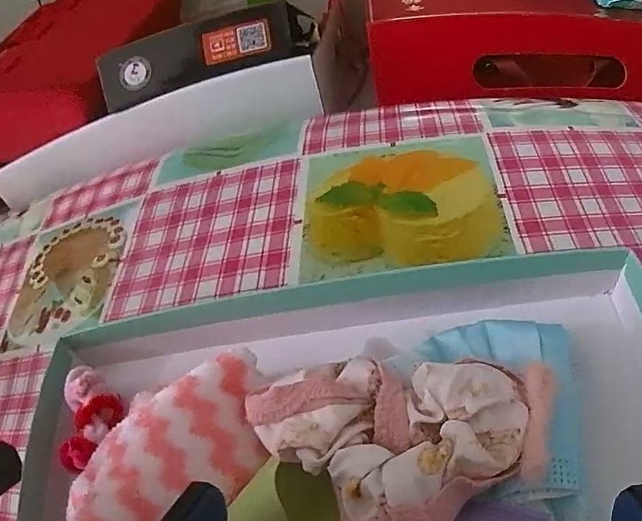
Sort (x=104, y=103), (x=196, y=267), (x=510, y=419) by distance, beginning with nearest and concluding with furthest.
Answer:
(x=510, y=419) < (x=196, y=267) < (x=104, y=103)

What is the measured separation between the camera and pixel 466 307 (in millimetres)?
199

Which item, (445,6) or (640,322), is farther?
(445,6)

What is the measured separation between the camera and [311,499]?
0.460 ft

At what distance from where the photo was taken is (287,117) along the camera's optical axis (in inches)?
15.63

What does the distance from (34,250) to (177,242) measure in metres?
0.162

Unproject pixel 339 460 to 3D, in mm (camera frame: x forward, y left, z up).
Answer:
(128, -4, -59)

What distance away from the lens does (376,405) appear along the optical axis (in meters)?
0.140

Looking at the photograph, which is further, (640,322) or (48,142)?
(48,142)

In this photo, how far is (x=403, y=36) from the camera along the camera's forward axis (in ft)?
1.234

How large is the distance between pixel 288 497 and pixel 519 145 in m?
0.249

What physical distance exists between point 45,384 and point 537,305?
248mm

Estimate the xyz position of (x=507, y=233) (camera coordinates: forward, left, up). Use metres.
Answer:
(0.231, -0.097, 0.016)

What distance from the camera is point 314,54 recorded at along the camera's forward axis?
14.56 inches

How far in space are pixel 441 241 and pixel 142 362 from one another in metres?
0.171

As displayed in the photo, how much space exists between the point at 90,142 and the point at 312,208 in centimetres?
28.5

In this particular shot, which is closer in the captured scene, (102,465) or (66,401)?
(102,465)

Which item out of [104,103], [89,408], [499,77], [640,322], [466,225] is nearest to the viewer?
[640,322]

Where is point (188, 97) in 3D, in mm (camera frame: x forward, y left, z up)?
(387, 121, 148)

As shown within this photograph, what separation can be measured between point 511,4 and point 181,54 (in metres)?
0.300

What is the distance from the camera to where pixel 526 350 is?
0.154 m

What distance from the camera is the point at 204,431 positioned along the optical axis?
145 mm

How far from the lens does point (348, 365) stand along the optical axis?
156mm
